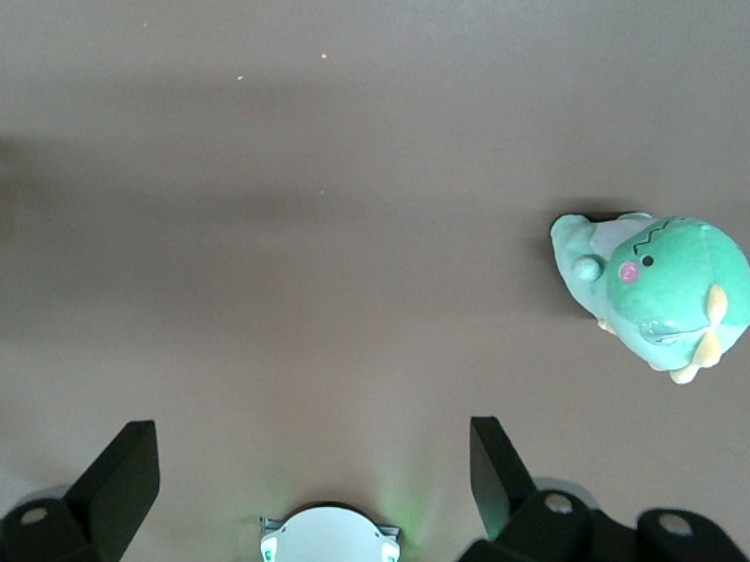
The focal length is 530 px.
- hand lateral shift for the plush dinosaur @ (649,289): 24.2 cm to the right.
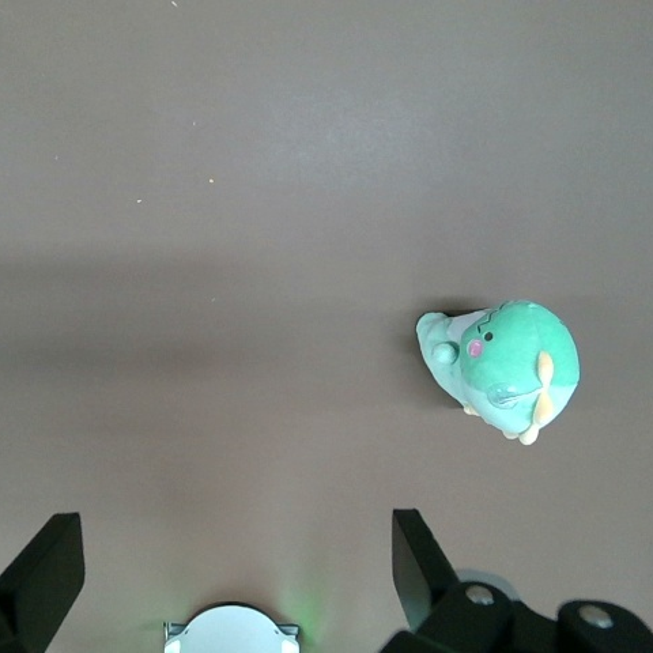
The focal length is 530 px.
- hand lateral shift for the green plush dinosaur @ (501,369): 21.7 cm to the right.
